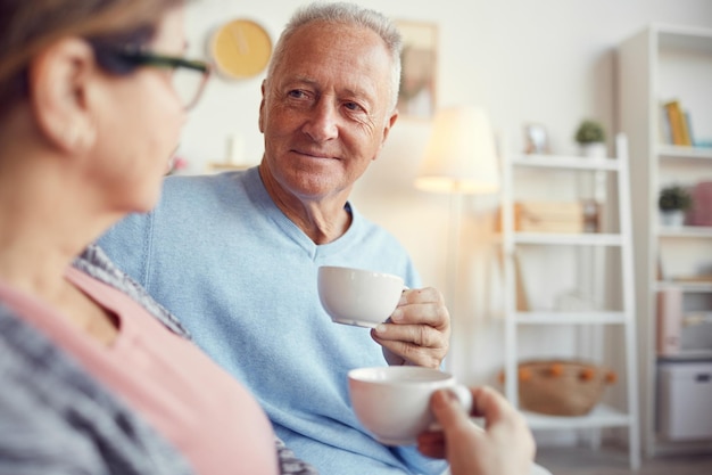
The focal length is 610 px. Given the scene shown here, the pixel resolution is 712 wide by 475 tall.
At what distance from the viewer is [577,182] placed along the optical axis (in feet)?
11.8

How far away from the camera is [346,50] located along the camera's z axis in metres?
1.25

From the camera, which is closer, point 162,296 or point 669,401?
point 162,296

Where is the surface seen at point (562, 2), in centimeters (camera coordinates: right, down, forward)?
(121, -137, 360)

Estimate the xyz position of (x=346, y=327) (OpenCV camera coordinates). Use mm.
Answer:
(-19, 176, 1204)

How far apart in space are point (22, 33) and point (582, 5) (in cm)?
376

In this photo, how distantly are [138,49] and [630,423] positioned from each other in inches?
128

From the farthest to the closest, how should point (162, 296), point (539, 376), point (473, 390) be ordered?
point (539, 376), point (162, 296), point (473, 390)

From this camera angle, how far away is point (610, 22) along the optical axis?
3.67m

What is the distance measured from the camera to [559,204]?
3230 mm

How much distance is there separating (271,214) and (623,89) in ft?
9.99

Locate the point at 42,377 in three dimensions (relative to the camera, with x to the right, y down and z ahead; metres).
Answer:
(-0.22, 0.10, 0.43)

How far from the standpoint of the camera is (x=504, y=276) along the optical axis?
10.5 ft

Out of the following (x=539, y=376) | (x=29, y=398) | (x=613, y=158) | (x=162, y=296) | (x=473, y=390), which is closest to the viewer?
(x=29, y=398)

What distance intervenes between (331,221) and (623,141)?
2500mm

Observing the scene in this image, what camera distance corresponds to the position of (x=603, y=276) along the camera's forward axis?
3.63 m

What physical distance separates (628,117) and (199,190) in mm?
3057

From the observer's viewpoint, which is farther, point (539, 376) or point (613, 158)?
point (613, 158)

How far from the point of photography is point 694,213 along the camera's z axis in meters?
3.51

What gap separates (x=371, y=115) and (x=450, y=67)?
231 centimetres

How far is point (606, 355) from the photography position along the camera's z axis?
3613 millimetres

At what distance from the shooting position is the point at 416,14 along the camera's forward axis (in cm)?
340

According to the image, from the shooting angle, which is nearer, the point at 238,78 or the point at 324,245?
the point at 324,245
